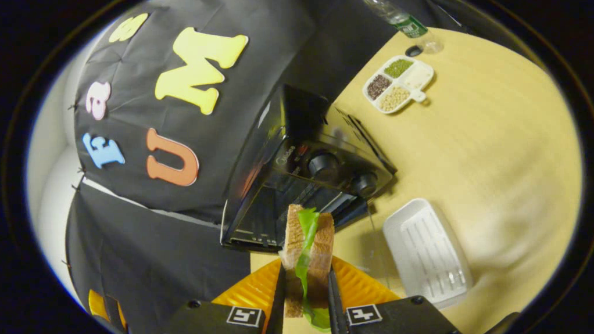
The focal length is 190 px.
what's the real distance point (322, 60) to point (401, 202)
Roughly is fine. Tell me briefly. Close to 0.48 metres.
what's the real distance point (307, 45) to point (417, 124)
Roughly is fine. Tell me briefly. Close to 0.40 metres.
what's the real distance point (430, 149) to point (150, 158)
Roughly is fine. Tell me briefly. Close to 1.01 metres.
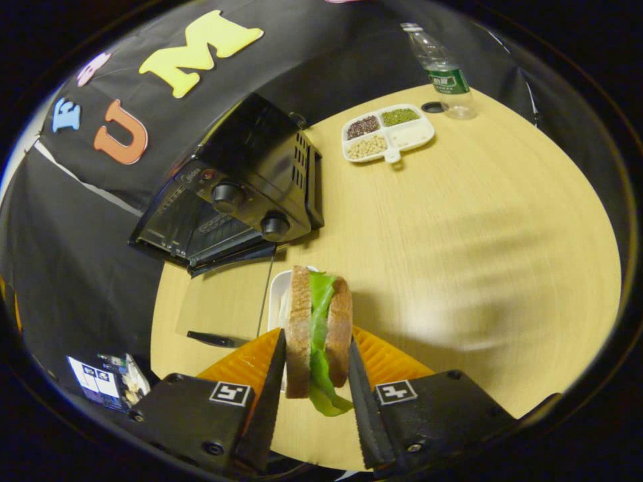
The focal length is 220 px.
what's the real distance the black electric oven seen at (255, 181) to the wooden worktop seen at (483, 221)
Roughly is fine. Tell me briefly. Close to 0.25 metres.
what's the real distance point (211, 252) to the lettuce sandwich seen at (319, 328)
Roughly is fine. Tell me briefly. Close to 0.32 metres.
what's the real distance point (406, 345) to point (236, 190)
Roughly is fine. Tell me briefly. Close to 0.24 metres.
